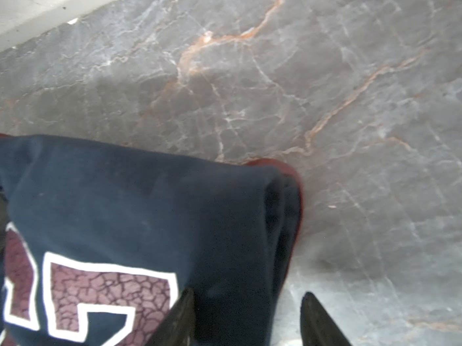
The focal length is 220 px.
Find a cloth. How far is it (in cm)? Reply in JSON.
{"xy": [49, 323], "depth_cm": 10.2}
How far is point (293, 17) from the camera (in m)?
0.11
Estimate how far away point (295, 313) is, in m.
0.11
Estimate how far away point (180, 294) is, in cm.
9.2
